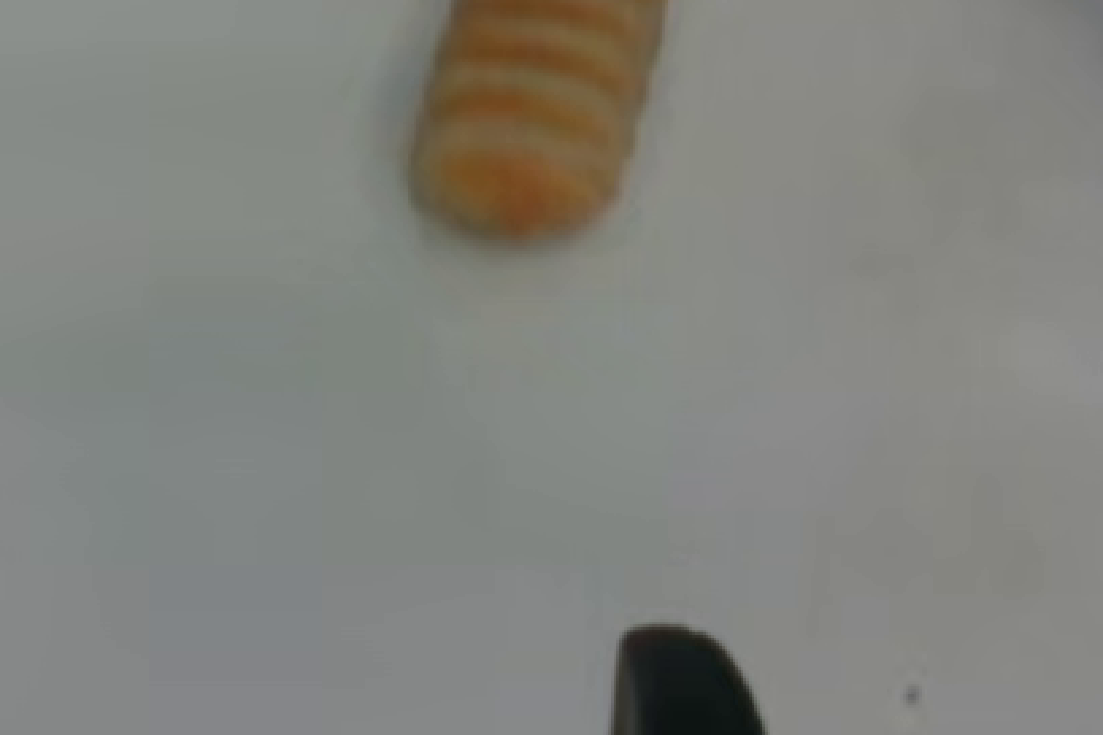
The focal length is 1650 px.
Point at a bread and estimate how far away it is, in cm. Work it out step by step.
Location: (550, 33)
Edge pixels: (451, 9), (655, 62)
Span in pixels = sqrt((655 - 451)^2 + (62 - 9)^2) = 211 px
Physical span ≈ 6.4 cm
Depth = focal length * physical span / span in pixels = 1650 * 6.4 / 211 = 50.0 cm
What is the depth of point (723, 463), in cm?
47.7
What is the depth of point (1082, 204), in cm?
51.8
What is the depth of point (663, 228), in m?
0.510
